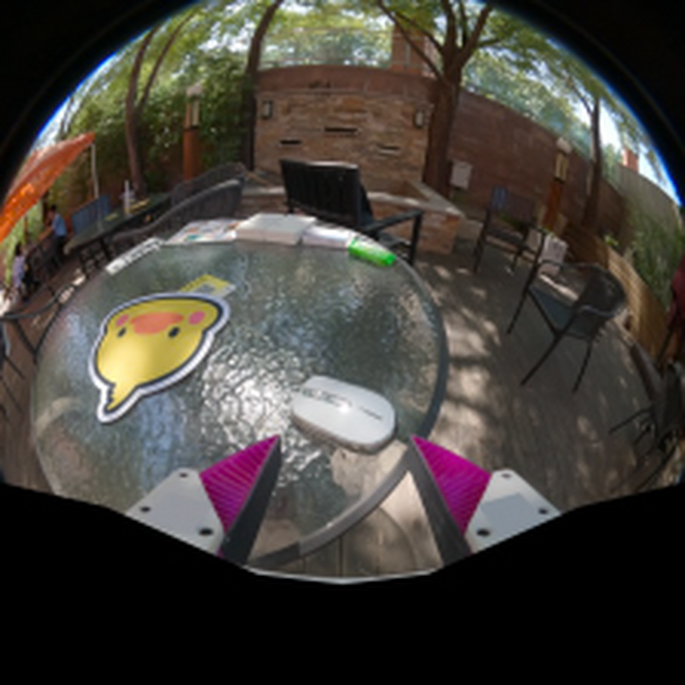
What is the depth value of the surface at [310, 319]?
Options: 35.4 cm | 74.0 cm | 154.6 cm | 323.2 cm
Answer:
35.4 cm
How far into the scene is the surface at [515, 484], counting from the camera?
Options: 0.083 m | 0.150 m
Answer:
0.083 m
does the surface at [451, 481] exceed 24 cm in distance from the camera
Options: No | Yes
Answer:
No
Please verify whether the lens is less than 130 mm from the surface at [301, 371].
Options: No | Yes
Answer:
No
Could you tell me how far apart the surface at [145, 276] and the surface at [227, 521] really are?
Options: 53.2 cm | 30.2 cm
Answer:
53.2 cm
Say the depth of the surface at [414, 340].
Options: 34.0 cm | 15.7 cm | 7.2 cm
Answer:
34.0 cm
